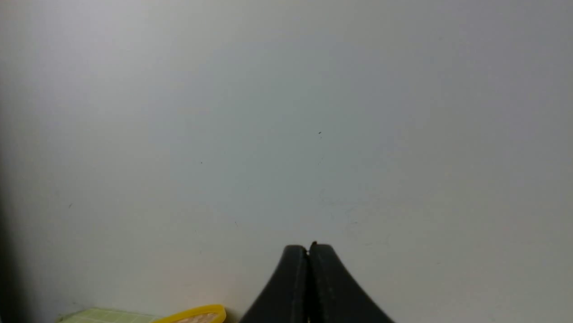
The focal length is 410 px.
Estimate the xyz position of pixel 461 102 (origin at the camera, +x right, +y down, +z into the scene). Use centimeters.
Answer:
(24.9, -8.4, 58.3)

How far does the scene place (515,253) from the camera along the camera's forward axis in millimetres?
598

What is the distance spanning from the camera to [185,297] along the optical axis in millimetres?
907

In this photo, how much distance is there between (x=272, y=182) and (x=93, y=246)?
20.11 inches

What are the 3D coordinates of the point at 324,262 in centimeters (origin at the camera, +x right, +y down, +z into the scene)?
(0.9, 2.5, 10.2)

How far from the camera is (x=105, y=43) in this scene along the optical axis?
807 millimetres

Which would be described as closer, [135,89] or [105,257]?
[135,89]

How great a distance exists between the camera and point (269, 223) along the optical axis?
764 mm

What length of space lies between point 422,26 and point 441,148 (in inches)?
6.95

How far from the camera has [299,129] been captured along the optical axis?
0.693m

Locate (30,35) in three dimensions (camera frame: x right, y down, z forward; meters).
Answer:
(-0.534, -0.264, 0.874)

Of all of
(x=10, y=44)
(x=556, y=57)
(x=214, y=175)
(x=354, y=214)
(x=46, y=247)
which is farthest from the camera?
(x=46, y=247)

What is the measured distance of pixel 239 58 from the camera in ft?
2.314

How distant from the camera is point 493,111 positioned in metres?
0.569

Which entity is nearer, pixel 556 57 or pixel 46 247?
pixel 556 57

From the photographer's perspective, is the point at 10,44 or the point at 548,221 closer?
the point at 548,221

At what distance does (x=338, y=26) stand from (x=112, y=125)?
50.8 centimetres

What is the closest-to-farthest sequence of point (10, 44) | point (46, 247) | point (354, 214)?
point (354, 214) → point (10, 44) → point (46, 247)

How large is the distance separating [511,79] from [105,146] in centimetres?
76.3

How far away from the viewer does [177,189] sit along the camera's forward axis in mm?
829

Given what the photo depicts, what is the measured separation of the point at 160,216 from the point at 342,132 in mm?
441

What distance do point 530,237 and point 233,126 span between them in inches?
19.82

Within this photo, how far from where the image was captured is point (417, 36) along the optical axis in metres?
0.587
